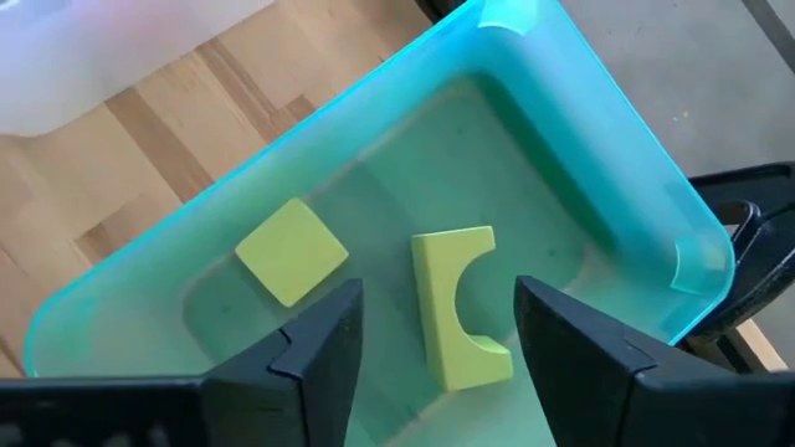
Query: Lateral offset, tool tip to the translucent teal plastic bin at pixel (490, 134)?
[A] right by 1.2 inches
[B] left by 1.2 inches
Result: A
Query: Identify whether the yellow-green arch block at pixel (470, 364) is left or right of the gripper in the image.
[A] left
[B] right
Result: B
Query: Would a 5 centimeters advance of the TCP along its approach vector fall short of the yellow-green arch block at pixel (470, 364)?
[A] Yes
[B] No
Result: B
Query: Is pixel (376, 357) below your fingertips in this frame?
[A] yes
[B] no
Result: A
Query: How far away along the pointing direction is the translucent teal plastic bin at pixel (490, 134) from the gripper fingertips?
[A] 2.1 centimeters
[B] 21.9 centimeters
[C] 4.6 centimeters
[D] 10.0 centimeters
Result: D
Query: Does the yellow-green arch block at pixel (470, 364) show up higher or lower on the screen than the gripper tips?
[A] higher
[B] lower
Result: B
